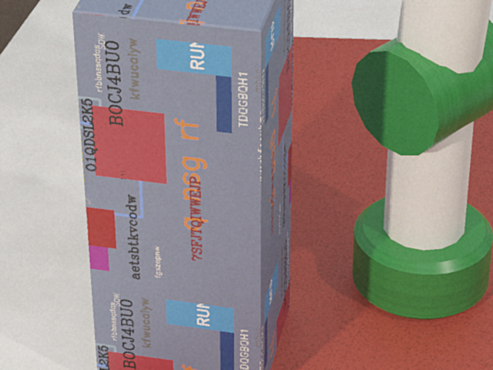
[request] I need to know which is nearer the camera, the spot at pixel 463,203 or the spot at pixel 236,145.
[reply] spot at pixel 236,145
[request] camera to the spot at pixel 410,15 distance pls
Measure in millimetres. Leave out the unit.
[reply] 761
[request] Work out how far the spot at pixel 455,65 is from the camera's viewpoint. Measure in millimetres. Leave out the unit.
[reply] 768
